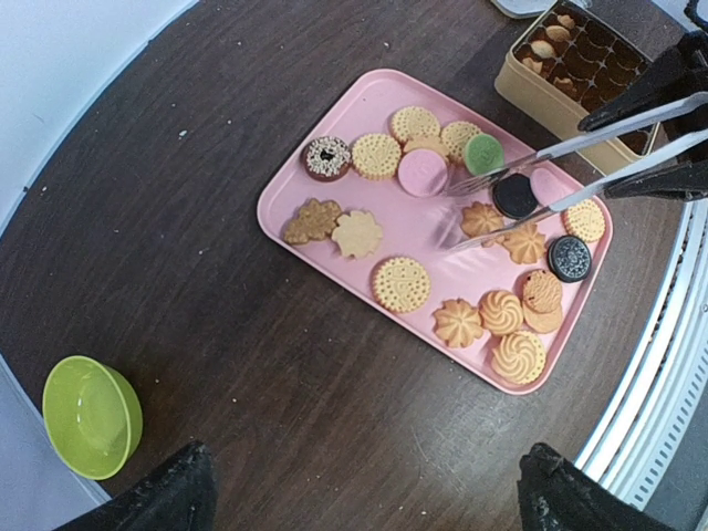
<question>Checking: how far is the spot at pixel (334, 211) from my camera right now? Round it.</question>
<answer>32 cm</answer>
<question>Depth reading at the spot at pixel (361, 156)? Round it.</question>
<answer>33 cm</answer>
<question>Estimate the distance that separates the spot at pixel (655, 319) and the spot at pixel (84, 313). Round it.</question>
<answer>61 cm</answer>
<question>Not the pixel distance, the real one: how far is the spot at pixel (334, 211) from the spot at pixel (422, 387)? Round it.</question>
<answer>17 cm</answer>
